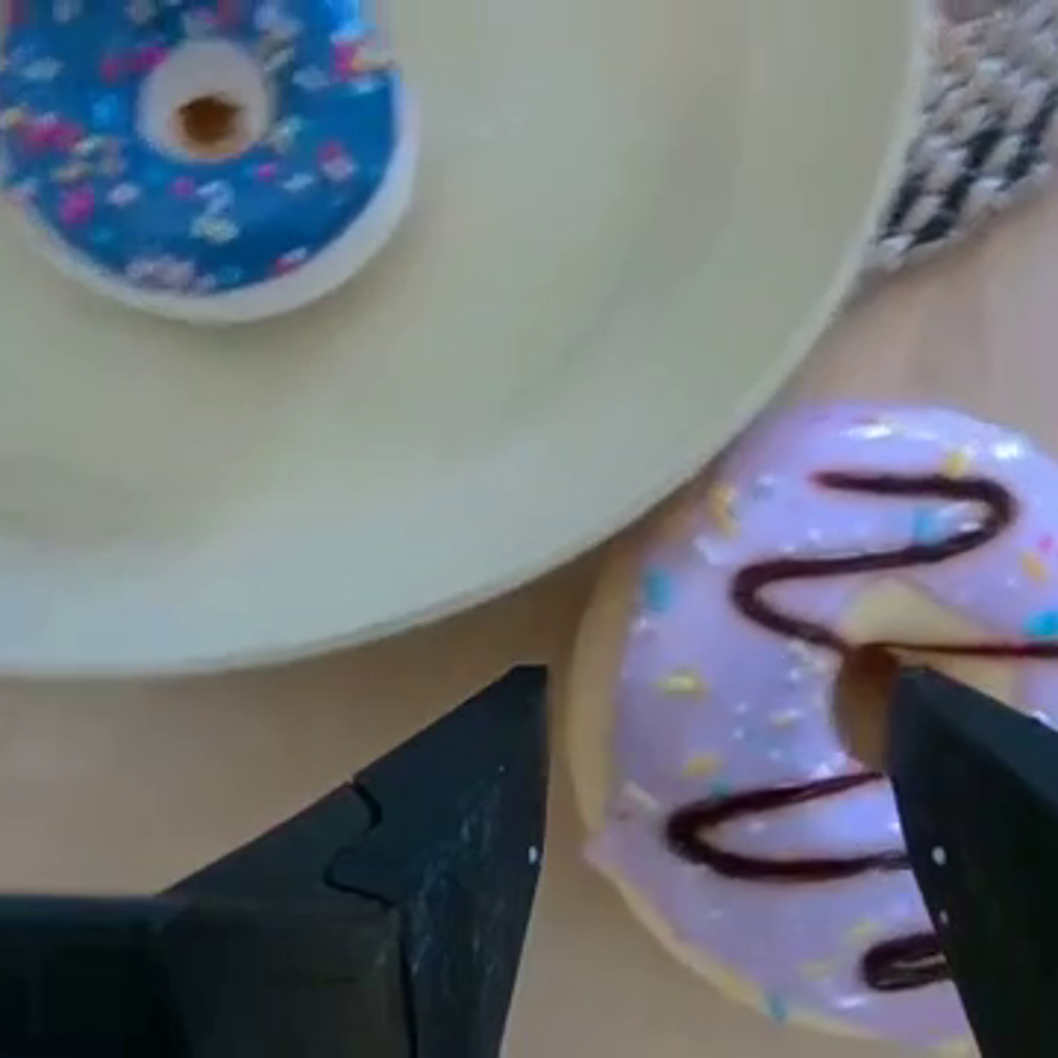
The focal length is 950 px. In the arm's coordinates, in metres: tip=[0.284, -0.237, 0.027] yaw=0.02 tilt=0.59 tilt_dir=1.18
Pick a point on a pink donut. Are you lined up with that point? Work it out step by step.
Pink donut: at (800, 789)
Where the gripper would land: (673, 705)
Gap right in the image ~ 0.017 m
Gap up in the image ~ -0.009 m
Image right, in the arm's axes = (cos(yaw), sin(yaw)) = (cos(0.02), sin(0.02)) = (1.000, 0.020)
Image up, in the arm's axes = (-sin(yaw), cos(yaw)) = (-0.020, 1.000)
Move = gap right * image right + gap up * image up = 0.017 * (1.000, 0.020) + (-0.009) * (-0.020, 1.000) = (0.017, -0.009) m
Goal = tip + move = (0.284, -0.237) + (0.017, -0.009) = (0.301, -0.246) m
Distance to move = sqrt(0.017**2 + (-0.009)**2) = 0.019 m
Lined up (within 0.02 m)? 0.019 < 0.02, so yes
